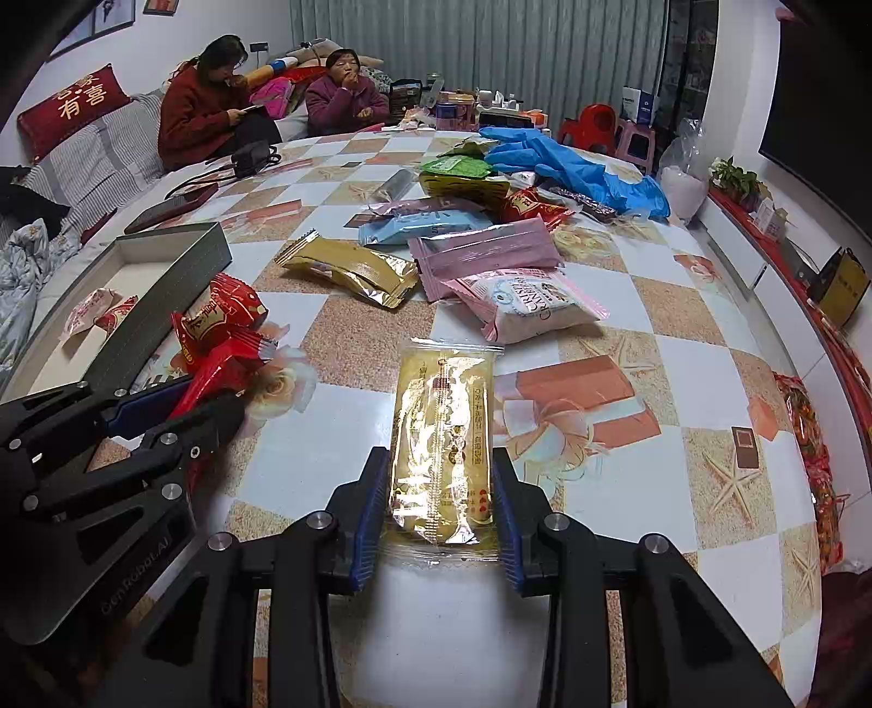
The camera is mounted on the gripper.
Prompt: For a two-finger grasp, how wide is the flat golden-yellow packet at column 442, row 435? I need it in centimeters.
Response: roughly 3.5cm

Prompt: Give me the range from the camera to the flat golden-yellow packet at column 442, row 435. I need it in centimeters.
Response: roughly 11.8cm

